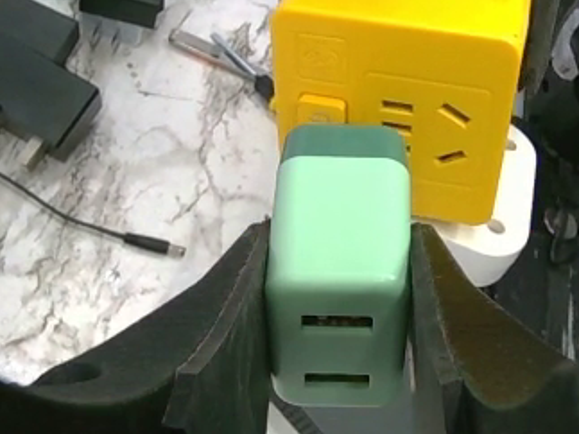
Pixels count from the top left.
please estimate depth for point [138, 264]
Reply in plain English.

The depth at point [138, 264] is 427 mm.

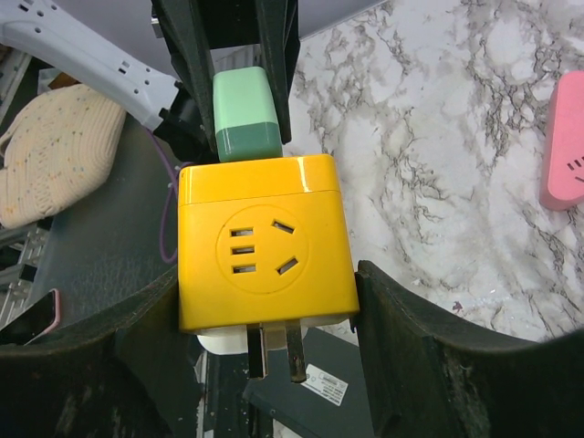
please estimate depth for point [150, 109]
Reply in plain English.

The depth at point [150, 109] is 446 mm.

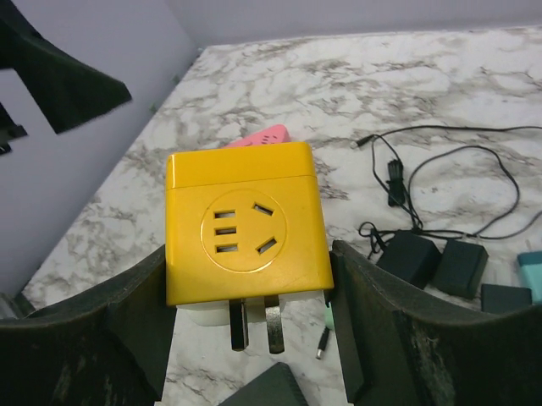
please estimate depth for point [34, 154]
Reply in plain English.

The depth at point [34, 154] is 670 mm.

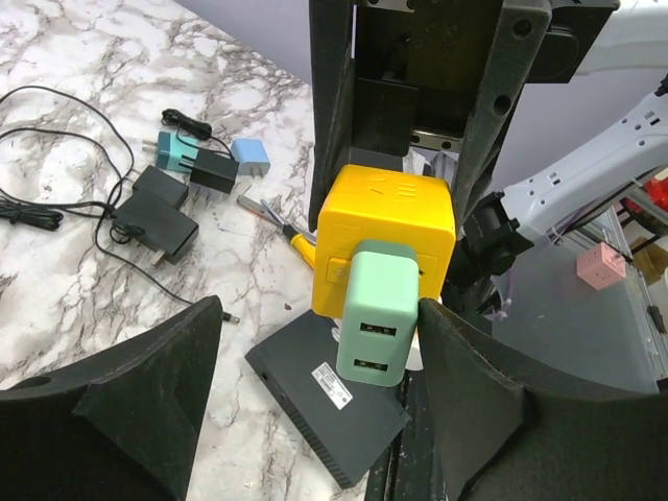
please estimate depth for point [318, 21]
Reply in plain English.

The depth at point [318, 21] is 198 mm.

